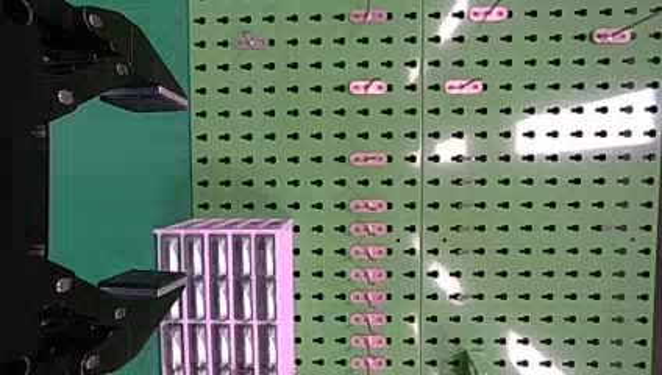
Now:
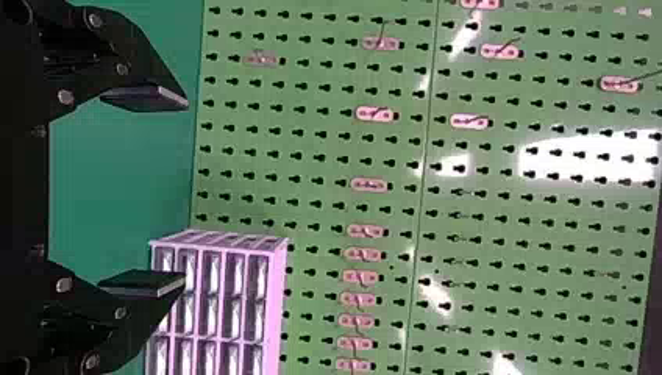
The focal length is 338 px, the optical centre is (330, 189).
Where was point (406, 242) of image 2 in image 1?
[411, 214]
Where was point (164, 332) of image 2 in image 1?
[177, 319]
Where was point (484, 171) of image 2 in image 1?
[483, 135]
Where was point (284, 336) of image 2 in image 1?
[298, 318]
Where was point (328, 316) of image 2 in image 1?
[340, 294]
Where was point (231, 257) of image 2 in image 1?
[237, 238]
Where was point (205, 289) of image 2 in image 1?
[213, 273]
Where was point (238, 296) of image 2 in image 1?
[247, 276]
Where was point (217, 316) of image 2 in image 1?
[228, 298]
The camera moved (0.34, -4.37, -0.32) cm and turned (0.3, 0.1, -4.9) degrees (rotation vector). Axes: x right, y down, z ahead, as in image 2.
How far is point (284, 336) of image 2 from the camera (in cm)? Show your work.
In image 1: (298, 318)
Lens distortion: small
Without the rotation = (298, 318) rotated by (-0.3, -0.1, 4.9) degrees = (286, 317)
Shift in y = 317 - 336 = -19 px
Pixels from centre = 317 - 189 = 128 px
Depth = (focal length * move down - pixels from centre * move ahead) / shift = (338 * (-4.37) - 128 * (-0.32)) / (-19) = (-1477.06 - (-40.96)) / (-19) = -1436.1 / (-19) = 75.6 cm
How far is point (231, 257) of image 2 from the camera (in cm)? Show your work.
In image 1: (237, 238)
Lens distortion: small
Without the rotation = (237, 238) rotated by (-0.3, -0.1, 4.9) degrees = (232, 232)
Shift in y = 232 - 257 = -25 px
Pixels from centre = 232 - 189 = 43 px
Depth = (focal length * move down - pixels from centre * move ahead) / shift = (338 * (-4.37) - 43 * (-0.32)) / (-25) = (-1477.06 - (-13.76)) / (-25) = -1463.3 / (-25) = 58.5 cm
